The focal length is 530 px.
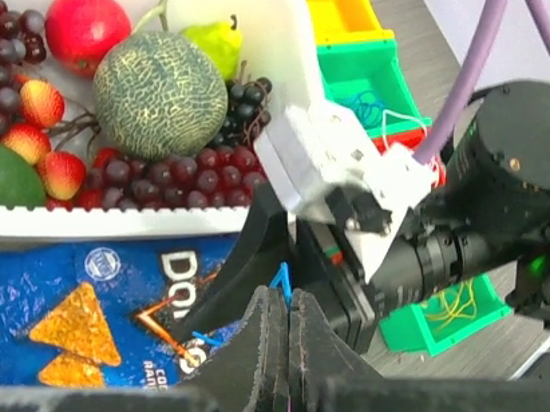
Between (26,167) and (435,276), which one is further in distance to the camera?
(26,167)

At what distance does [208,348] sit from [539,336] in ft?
1.629

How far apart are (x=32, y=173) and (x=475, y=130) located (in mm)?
332

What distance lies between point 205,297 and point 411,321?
0.318 meters

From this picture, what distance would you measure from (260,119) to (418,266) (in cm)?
30.6

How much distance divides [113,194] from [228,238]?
12.2 cm

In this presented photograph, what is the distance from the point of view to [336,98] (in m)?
0.689

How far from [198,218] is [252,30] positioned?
0.246 m

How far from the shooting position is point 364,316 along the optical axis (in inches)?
8.93

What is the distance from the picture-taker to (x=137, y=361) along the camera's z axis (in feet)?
1.496

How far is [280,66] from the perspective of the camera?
0.531 metres

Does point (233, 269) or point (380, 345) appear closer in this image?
point (233, 269)

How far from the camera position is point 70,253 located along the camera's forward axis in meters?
0.461

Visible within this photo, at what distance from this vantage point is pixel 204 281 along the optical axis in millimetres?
490

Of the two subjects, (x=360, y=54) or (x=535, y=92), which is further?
(x=360, y=54)

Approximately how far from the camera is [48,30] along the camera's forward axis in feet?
1.629

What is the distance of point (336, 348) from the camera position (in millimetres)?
95

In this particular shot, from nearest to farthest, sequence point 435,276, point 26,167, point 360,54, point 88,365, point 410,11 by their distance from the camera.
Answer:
point 435,276 < point 26,167 < point 88,365 < point 360,54 < point 410,11

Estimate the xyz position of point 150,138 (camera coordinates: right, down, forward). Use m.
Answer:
(-0.106, -0.057, 0.459)

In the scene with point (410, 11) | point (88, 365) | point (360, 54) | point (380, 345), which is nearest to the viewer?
point (88, 365)

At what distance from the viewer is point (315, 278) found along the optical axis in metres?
0.250

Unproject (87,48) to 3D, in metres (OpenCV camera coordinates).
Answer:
(-0.170, -0.143, 0.493)

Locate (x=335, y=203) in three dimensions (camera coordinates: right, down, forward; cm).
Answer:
(2.2, -0.1, 19.5)
